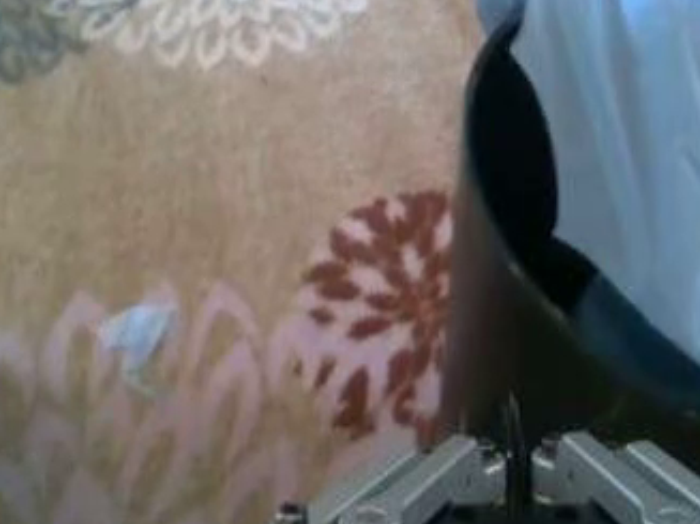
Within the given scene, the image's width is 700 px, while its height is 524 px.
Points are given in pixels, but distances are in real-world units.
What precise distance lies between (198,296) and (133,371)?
62mm

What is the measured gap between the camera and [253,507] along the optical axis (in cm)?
46.3

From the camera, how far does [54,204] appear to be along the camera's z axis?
23.92 inches

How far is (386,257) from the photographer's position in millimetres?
575

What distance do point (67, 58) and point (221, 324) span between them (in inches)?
12.19

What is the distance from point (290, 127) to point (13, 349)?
0.26 meters

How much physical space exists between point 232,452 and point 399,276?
0.16 metres

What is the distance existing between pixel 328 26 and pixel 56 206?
298 mm

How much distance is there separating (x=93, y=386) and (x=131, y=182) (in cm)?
15.6

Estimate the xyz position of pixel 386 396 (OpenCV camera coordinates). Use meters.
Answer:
(0.028, 0.072, 0.506)

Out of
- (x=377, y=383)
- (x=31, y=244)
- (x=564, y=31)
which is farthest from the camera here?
(x=31, y=244)

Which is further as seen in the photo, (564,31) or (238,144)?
(238,144)

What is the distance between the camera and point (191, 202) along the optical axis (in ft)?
1.99

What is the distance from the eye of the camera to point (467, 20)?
0.77 m

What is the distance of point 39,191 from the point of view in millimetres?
616

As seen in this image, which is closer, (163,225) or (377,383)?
(377,383)

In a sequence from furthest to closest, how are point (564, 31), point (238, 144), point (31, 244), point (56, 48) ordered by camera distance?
point (56, 48), point (238, 144), point (31, 244), point (564, 31)

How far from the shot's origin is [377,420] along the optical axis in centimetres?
49.4

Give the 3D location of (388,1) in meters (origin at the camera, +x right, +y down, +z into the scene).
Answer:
(0.045, -0.222, 0.780)

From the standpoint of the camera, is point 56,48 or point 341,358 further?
point 56,48

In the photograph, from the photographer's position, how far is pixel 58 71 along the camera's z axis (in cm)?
70.4

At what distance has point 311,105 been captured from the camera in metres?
0.68

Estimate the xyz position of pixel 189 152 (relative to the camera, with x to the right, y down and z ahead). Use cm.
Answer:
(-13.7, -7.3, 63.9)
